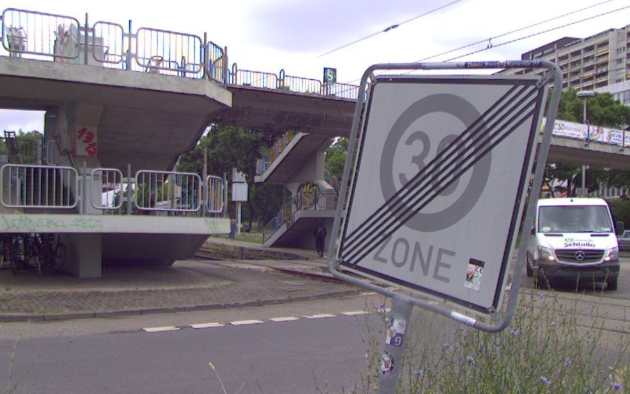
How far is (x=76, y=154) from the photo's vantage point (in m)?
14.5

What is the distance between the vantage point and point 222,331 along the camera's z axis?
27.0 feet

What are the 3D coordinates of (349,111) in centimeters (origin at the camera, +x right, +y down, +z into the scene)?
(133, -333, 2597)

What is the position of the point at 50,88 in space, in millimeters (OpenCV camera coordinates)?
(-5646, -2234, 13118)

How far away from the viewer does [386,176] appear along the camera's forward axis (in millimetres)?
2616

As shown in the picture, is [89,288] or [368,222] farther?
[89,288]

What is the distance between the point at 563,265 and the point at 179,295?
389 inches

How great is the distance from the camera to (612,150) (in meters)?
36.1

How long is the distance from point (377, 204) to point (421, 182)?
0.22 m

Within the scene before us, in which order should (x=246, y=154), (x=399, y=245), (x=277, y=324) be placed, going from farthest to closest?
1. (x=246, y=154)
2. (x=277, y=324)
3. (x=399, y=245)

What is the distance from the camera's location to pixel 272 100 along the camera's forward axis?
2412cm

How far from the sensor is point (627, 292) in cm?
1516

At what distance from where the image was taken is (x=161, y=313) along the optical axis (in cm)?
973

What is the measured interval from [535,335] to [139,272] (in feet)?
30.6

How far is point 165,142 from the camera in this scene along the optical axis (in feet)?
55.2

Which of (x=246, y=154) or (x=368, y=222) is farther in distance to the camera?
(x=246, y=154)

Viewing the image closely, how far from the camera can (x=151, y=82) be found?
12.9m

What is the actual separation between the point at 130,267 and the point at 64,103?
14.6 ft

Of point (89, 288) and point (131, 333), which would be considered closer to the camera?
point (131, 333)

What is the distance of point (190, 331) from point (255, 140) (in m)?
33.0

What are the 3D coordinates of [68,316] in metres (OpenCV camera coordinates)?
(-3.78, 1.75, 9.27)

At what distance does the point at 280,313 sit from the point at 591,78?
26.7ft

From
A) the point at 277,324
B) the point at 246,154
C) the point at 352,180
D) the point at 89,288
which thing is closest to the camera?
the point at 352,180
